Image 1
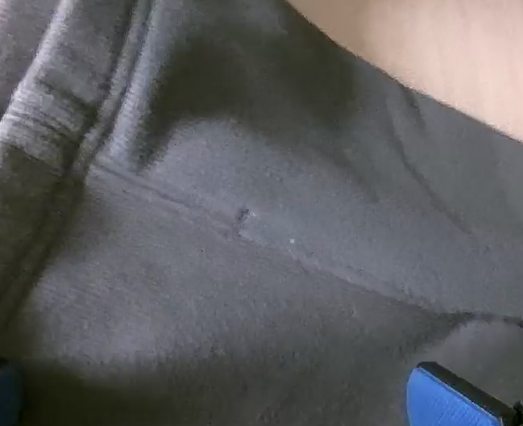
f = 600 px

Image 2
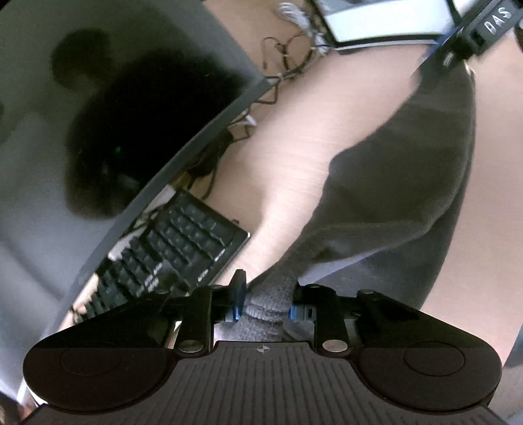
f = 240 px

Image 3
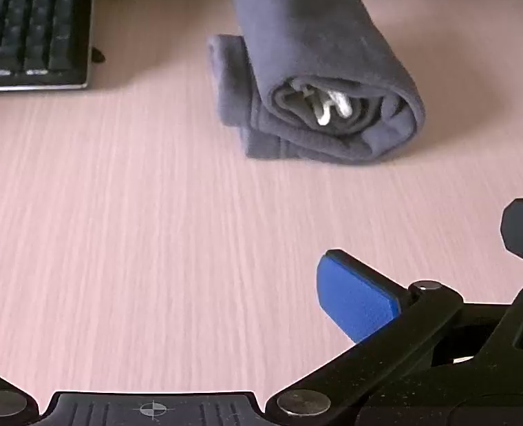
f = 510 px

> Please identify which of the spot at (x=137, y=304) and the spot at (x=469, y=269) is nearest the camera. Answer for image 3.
Of the spot at (x=137, y=304) and the spot at (x=469, y=269), the lower depth value goes to the spot at (x=137, y=304).
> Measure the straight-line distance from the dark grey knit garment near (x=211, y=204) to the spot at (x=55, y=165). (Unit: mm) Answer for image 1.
The real-world distance between the dark grey knit garment near (x=211, y=204) and the spot at (x=55, y=165) is approximately 49 millimetres.
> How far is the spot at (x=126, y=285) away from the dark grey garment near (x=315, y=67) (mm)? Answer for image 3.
Between the spot at (x=126, y=285) and the dark grey garment near (x=315, y=67), the distance is 156 millimetres.
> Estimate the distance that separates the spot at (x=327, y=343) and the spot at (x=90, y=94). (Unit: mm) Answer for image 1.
distance from the spot at (x=327, y=343) to the spot at (x=90, y=94) is roughly 105 millimetres
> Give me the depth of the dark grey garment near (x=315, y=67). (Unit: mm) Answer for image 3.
The range from the camera to the dark grey garment near (x=315, y=67) is 278 millimetres.
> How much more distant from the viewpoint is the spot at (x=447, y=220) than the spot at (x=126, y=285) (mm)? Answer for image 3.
The spot at (x=447, y=220) is more remote from the camera than the spot at (x=126, y=285) by 62 millimetres.
